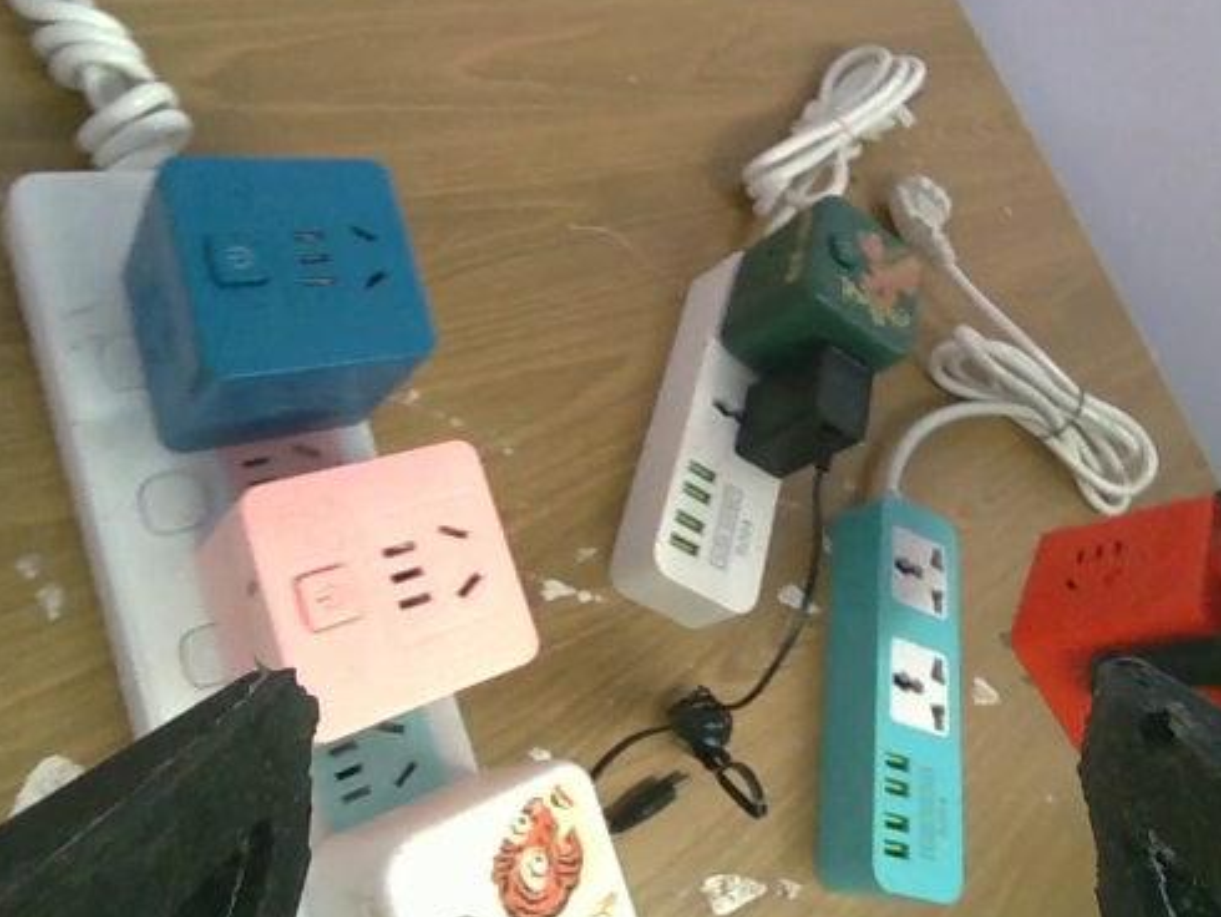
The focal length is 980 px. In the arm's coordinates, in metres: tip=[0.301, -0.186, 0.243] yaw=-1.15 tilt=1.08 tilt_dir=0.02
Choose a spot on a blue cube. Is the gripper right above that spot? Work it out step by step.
Blue cube: pixel (275, 290)
Going straight down, the gripper lands at: (196, 845)
Error right in the picture ≈ -0.026 m (as if seen from straight overhead; perspective puts the point's pixel right of the landing spot)
Error up in the picture ≈ 0.119 m
Picture right, in the arm's axes = (cos(yaw), sin(yaw)) = (cos(-1.15), sin(-1.15)) = (0.408, -0.913)
Picture up, in the arm's axes = (-sin(yaw), cos(yaw)) = (0.913, 0.408)
Move = error right * picture right + error up * picture up = -0.026 * (0.408, -0.913) + 0.119 * (0.913, 0.408) = (0.098, 0.072) m
New position = tip + move = (0.301, -0.186) + (0.098, 0.072) = (0.399, -0.114) m
Length of the move = sqrt(0.098^2 + 0.072^2) = 0.122 m
Lined up (within 0.02 m)? 0.122 >= 0.02, so no
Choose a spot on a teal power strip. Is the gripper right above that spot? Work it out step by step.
Teal power strip: pixel (888, 838)
Going straight down, the gripper lands at: (196, 845)
Error right in the picture ≈ 0.232 m
Error up in the picture ≈ 0.008 m
Picture right, in the arm's axes = (cos(yaw), sin(yaw)) = (cos(-1.15), sin(-1.15)) = (0.408, -0.913)
Picture up, in the arm's axes = (-sin(yaw), cos(yaw)) = (0.913, 0.408)
Move = error right * picture right + error up * picture up = 0.232 * (0.408, -0.913) + 0.008 * (0.913, 0.408) = (0.102, -0.209) m
New position = tip + move = (0.301, -0.186) + (0.102, -0.209) = (0.403, -0.395) m
Length of the move = sqrt(0.102^2 + (-0.209)^2) = 0.233 m
Lined up (within 0.02 m)? 0.233 >= 0.02, so no
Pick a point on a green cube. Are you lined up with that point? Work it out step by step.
Green cube: pixel (833, 280)
Going straight down, the gripper lands at: (196, 845)
Error right in the picture ≈ 0.162 m
Error up in the picture ≈ 0.193 m
Picture right, in the arm's axes = (cos(yaw), sin(yaw)) = (cos(-1.15), sin(-1.15)) = (0.408, -0.913)
Picture up, in the arm's axes = (-sin(yaw), cos(yaw)) = (0.913, 0.408)
Move = error right * picture right + error up * picture up = 0.162 * (0.408, -0.913) + 0.193 * (0.913, 0.408) = (0.242, -0.069) m
New position = tip + move = (0.301, -0.186) + (0.242, -0.069) = (0.543, -0.255) m
Length of the move = sqrt(0.242^2 + (-0.069)^2) = 0.252 m
Lined up (within 0.02 m)? 0.252 >= 0.02, so no
